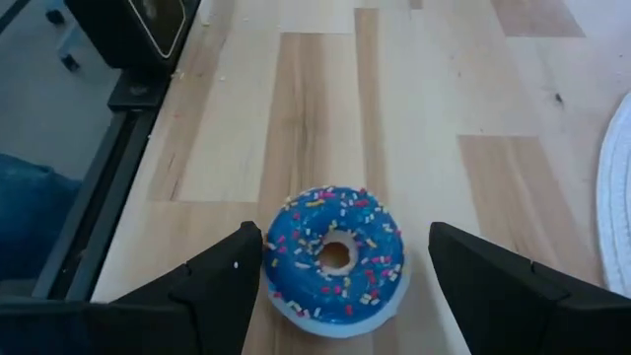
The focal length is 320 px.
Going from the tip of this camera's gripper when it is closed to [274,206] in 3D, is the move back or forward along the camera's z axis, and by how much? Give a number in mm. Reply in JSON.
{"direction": "forward", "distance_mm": 18}

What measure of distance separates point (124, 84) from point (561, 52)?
23.5cm

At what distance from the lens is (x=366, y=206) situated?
10.7cm

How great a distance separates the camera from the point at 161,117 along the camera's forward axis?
0.152 meters

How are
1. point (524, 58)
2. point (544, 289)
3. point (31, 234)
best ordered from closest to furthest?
point (544, 289), point (31, 234), point (524, 58)

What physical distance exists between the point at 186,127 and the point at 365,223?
9.6cm

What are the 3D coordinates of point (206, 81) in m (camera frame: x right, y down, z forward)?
(-0.055, -0.052, 0.164)

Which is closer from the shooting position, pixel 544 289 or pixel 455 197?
pixel 544 289

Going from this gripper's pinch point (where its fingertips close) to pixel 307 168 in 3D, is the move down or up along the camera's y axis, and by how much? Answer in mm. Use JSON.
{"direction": "up", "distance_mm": 24}

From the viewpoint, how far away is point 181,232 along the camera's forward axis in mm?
122

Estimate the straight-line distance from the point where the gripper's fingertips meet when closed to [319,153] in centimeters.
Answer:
4.5

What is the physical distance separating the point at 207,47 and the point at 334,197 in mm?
125

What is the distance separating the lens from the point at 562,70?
0.168 meters

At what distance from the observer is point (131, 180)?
0.443ft

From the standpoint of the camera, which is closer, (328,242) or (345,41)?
(328,242)

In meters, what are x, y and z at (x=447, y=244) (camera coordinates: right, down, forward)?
(0.039, 0.018, 0.094)

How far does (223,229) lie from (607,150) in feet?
0.548

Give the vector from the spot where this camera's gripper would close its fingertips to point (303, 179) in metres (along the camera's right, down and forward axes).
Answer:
(-0.015, -0.019, 0.025)

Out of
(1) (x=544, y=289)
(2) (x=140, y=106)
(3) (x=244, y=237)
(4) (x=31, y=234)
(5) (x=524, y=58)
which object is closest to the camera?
(1) (x=544, y=289)

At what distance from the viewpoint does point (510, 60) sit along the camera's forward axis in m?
0.173

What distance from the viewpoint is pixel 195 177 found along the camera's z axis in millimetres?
134

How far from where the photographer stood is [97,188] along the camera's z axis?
0.132m

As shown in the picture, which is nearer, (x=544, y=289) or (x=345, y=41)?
(x=544, y=289)

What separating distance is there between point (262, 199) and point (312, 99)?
2.33 inches

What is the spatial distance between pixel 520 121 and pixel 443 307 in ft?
0.323

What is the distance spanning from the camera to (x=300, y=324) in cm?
9.3

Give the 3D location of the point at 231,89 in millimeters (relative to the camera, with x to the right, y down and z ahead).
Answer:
(-42, -47, 161)
